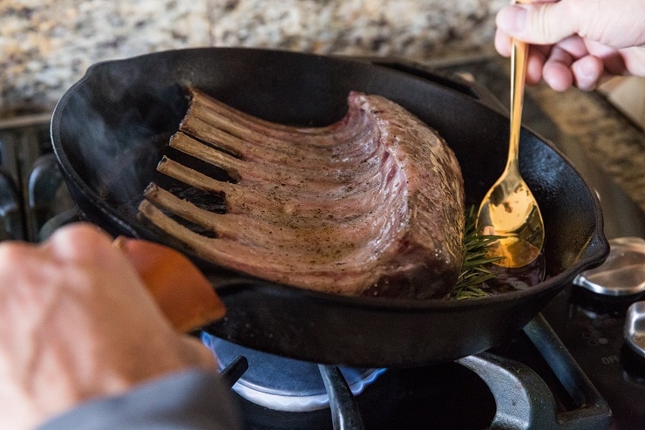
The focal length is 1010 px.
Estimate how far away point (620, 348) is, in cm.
54.8
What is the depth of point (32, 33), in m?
0.656
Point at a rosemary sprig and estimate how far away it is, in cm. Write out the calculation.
Location: (473, 261)
Opposite edges: (470, 297), (474, 207)
Apparent size = sqrt((474 - 470)^2 + (297 - 207)^2) = 90 px
True size: about 4.9 cm
Depth = focal length * true size / apparent size = 1010 * 4.9 / 90 = 55.0 cm
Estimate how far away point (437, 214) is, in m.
0.506
